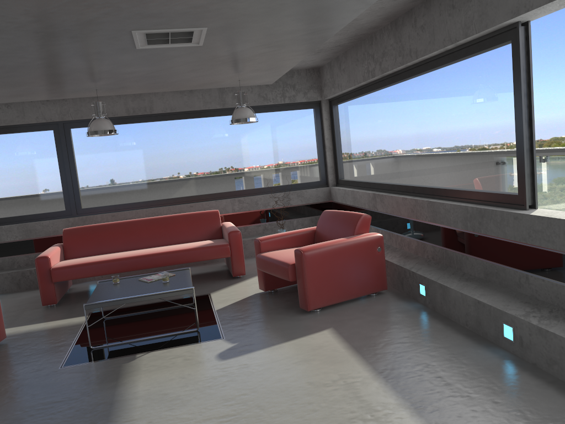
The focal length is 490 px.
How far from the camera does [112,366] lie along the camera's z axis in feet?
13.5

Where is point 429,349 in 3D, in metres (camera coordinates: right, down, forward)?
(1.15, 1.07, 3.82)

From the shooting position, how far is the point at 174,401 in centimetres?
340

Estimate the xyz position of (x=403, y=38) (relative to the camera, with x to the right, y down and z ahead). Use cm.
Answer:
(133, -191, 539)

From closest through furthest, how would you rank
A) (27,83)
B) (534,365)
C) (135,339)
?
1. (534,365)
2. (135,339)
3. (27,83)

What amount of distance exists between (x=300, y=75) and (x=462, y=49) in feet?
13.0

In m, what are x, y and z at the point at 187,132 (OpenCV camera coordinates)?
(-1.56, -1.30, 8.05)

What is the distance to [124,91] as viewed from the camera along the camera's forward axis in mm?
6474

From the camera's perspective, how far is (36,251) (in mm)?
7562

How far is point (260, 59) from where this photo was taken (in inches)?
205

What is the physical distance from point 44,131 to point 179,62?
146 inches

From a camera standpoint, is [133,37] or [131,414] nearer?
[131,414]

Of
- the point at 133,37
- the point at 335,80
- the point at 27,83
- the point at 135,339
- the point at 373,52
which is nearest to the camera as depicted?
the point at 133,37

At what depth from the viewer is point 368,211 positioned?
6.95 metres

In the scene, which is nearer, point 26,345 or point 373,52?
point 26,345

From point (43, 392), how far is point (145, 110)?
499cm

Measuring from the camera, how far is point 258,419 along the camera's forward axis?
3049 millimetres

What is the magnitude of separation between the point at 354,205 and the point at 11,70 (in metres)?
4.81

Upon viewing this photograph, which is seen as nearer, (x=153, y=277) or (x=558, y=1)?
(x=558, y=1)

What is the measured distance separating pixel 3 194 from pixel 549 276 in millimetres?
7408

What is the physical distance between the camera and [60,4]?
293 cm

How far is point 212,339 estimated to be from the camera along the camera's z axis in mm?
4513

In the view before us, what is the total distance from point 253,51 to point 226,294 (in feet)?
9.35
